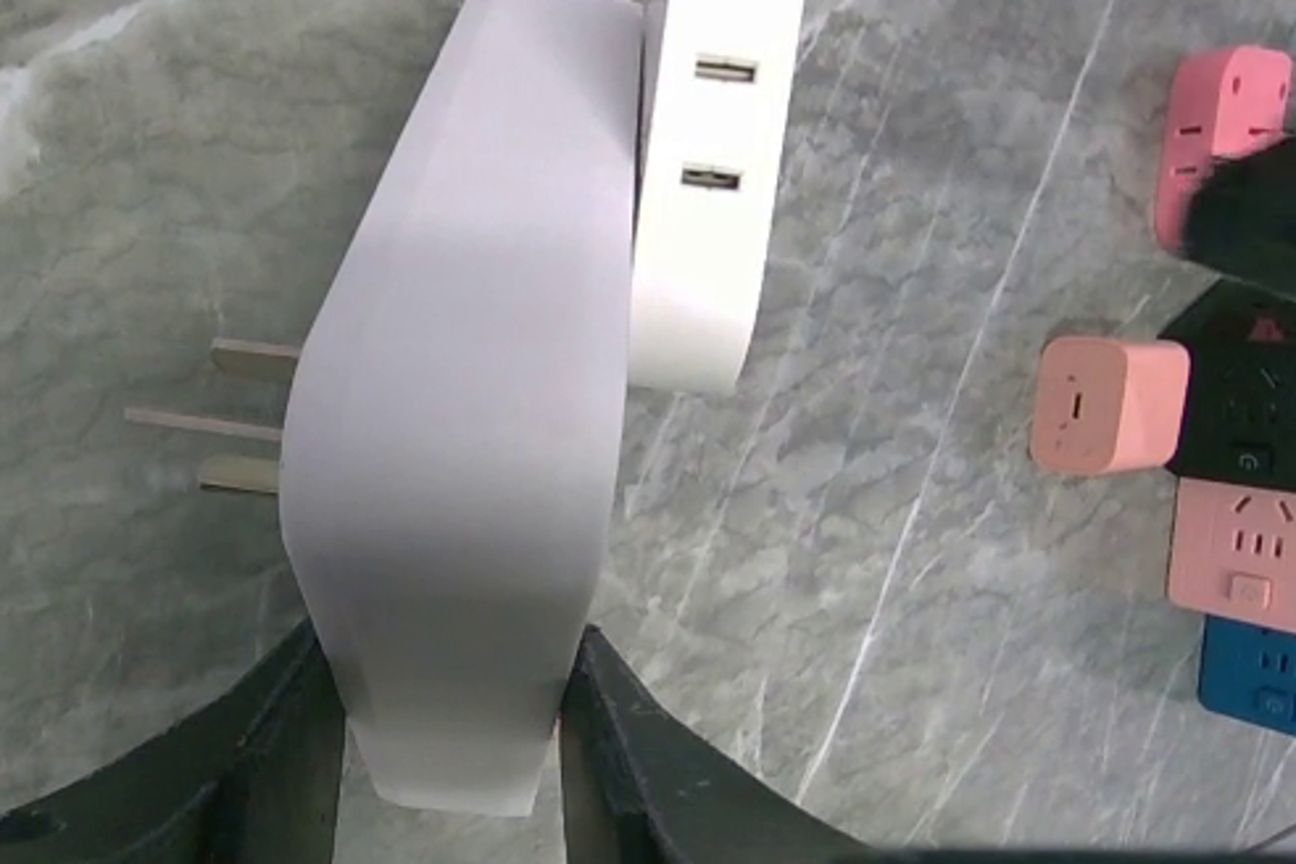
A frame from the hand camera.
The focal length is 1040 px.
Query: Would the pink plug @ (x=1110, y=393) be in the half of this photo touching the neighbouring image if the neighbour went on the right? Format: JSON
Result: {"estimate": "yes"}
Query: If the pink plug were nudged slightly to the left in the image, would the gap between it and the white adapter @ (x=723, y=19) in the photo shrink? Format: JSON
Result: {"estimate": "yes"}
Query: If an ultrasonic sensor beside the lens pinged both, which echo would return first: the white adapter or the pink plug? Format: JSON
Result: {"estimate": "the white adapter"}
